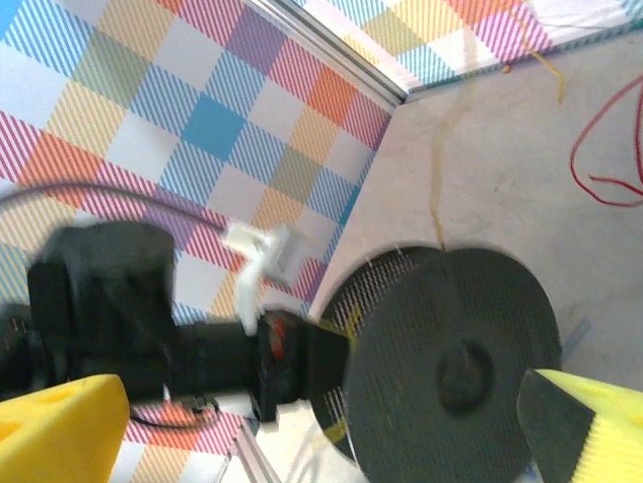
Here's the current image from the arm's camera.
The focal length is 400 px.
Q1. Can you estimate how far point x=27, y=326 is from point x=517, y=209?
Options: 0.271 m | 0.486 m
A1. 0.486 m

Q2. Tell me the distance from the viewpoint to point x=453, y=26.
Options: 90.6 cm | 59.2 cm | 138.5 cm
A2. 59.2 cm

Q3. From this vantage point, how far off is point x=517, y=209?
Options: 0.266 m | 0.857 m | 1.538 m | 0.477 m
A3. 0.477 m

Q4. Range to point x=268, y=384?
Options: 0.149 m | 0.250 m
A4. 0.250 m

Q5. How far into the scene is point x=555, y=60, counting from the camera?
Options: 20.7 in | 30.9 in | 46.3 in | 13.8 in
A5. 20.7 in

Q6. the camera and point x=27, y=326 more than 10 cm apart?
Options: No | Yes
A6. Yes

